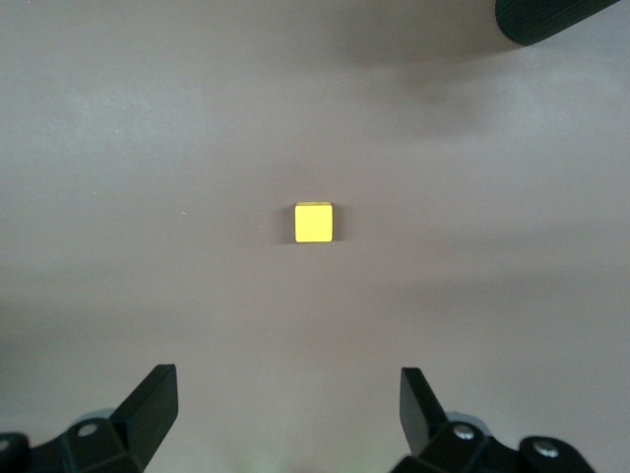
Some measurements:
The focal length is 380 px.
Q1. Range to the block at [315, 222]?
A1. It's 20.3 inches away.

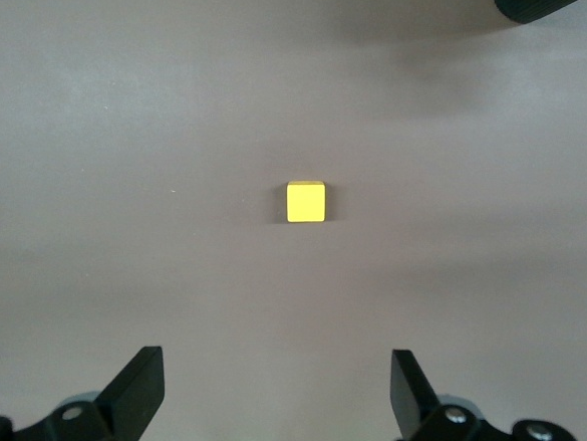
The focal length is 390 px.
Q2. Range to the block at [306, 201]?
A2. It's 20.3 inches away.

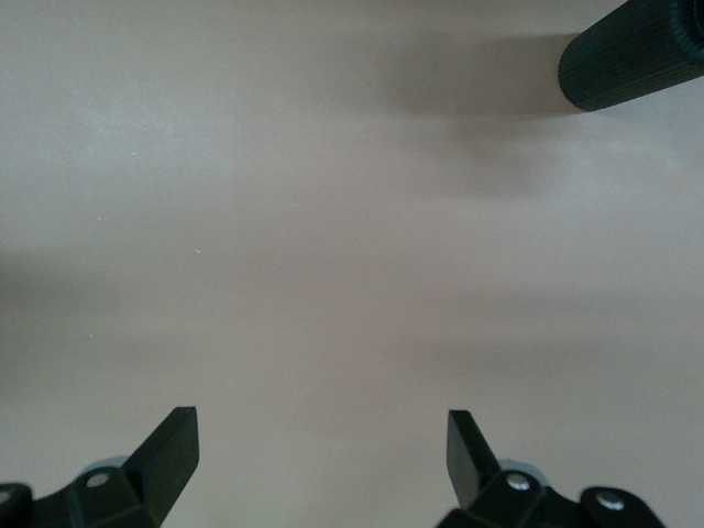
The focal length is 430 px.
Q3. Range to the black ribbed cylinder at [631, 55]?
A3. It's 15.2 inches away.

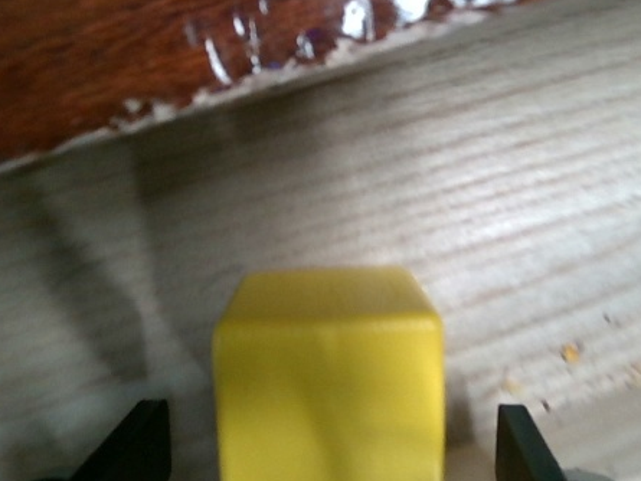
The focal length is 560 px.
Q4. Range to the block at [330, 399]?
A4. It's 4.8 inches away.

